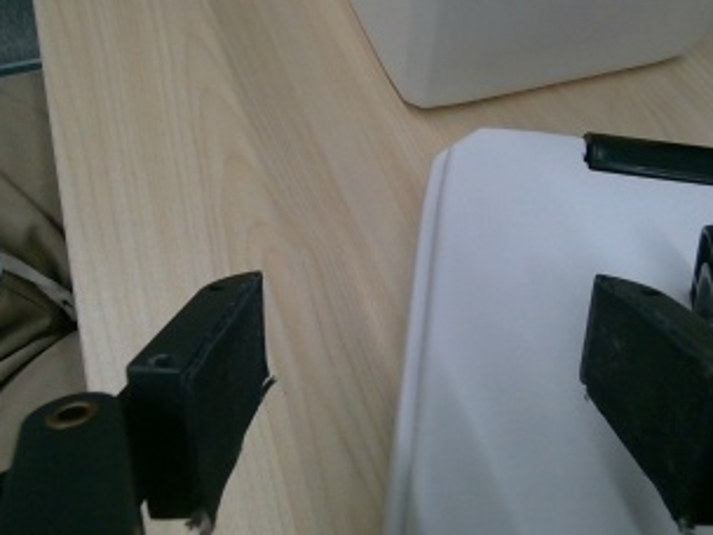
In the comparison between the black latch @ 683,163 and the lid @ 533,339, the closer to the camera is the lid.
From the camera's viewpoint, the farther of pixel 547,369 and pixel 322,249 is pixel 322,249.
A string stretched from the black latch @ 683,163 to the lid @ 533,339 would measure 92 mm.
